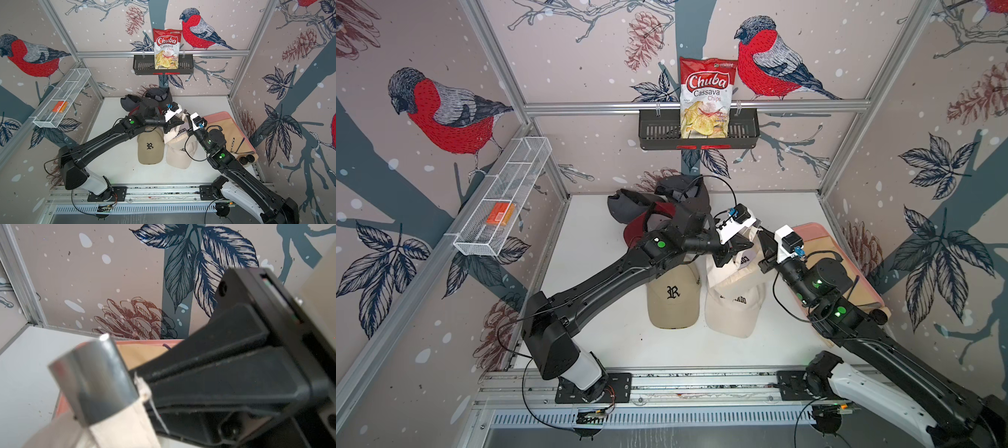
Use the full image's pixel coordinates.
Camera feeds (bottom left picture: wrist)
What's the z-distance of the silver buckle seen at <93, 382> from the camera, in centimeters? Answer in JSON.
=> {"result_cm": 6.9}
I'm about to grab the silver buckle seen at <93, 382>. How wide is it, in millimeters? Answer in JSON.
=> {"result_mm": 22}
